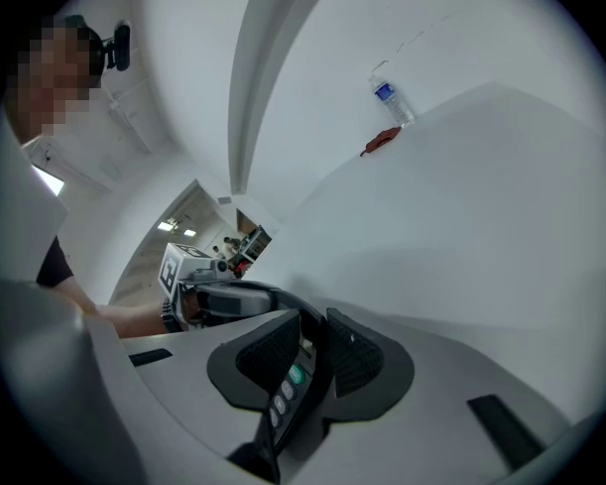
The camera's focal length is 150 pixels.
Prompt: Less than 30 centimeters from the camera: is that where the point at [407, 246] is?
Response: yes

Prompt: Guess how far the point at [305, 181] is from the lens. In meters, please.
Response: It's 1.001 meters away.

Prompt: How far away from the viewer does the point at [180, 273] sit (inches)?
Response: It's about 6.6 inches away.

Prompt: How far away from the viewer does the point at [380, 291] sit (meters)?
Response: Roughly 0.141 meters from the viewpoint.

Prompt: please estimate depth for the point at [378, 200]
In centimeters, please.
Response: Approximately 25.3 centimeters.

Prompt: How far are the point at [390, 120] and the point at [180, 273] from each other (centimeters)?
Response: About 70.4 centimeters.

